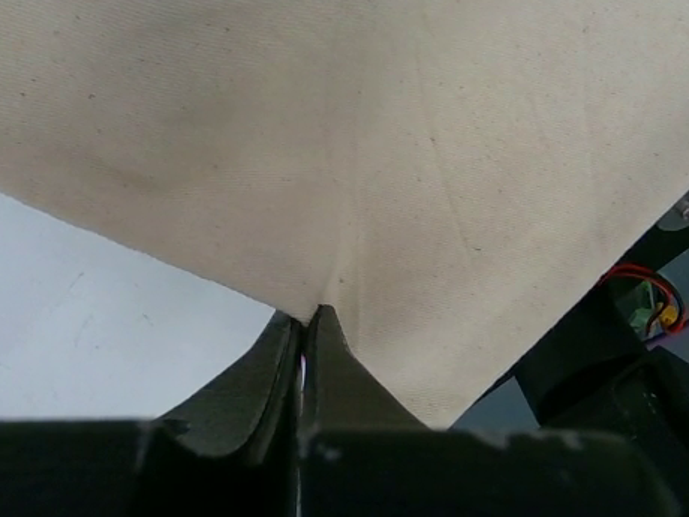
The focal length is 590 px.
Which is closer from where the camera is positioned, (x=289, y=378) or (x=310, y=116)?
(x=289, y=378)

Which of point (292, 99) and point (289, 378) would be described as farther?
point (292, 99)

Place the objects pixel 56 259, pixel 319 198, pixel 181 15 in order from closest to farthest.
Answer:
1. pixel 181 15
2. pixel 319 198
3. pixel 56 259

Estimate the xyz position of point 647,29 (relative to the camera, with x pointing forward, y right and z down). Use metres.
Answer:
(0.186, 0.096, -0.073)

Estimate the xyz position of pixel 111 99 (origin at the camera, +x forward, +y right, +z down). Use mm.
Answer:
(177, -71, -48)

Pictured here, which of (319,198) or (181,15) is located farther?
(319,198)

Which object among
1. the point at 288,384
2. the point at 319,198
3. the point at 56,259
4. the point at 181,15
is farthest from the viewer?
the point at 56,259

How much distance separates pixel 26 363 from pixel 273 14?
217 millimetres

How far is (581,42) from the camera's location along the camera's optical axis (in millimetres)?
186

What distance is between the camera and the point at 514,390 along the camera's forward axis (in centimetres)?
39.2

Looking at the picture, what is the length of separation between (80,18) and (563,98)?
15.1 centimetres

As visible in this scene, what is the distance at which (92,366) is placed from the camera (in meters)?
0.30

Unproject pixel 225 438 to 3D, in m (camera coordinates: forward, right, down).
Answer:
(0.069, -0.014, 0.021)

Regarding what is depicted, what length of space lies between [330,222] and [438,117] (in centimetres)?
4.9

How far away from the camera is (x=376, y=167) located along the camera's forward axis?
0.19 meters

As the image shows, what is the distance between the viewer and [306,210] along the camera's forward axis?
0.633 feet

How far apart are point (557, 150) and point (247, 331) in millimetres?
171

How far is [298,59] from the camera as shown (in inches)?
6.98

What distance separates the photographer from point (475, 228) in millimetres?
206

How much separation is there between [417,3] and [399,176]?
5.3 cm

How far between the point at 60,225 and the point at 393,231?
13.7 centimetres

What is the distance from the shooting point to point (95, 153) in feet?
0.60

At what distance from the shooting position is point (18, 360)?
0.28 meters
